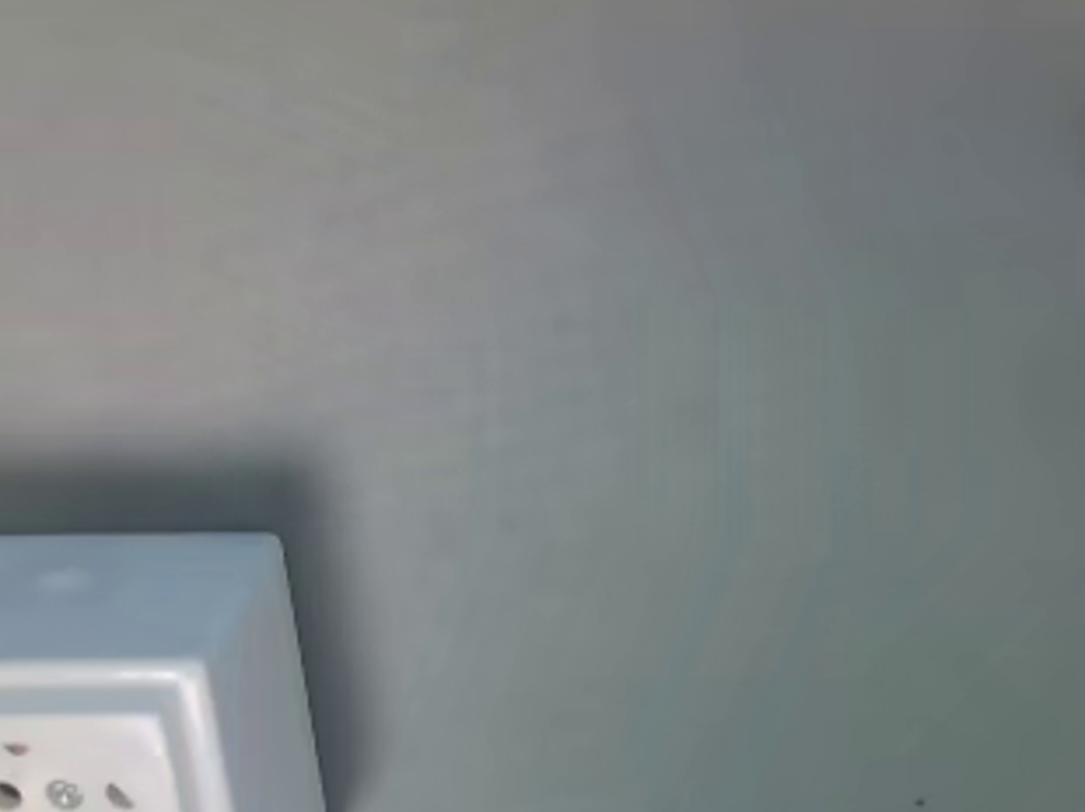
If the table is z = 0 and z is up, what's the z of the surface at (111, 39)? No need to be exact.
0.00 meters
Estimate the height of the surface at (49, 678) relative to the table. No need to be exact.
0.04 meters
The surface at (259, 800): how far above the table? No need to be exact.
0.03 meters
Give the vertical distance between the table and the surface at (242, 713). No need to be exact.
0.03 meters
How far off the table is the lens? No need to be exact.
0.32 meters
